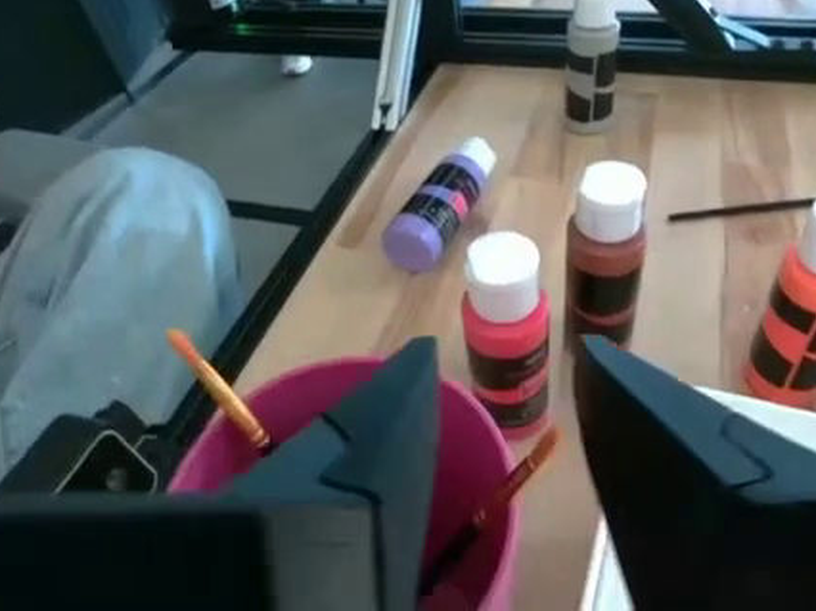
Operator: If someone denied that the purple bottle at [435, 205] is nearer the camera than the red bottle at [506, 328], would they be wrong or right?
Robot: right
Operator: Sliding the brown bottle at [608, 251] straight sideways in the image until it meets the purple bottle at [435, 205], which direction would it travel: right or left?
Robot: left
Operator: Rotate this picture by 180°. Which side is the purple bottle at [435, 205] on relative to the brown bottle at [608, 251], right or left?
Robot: right
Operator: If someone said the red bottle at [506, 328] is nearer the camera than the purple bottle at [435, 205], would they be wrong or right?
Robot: right
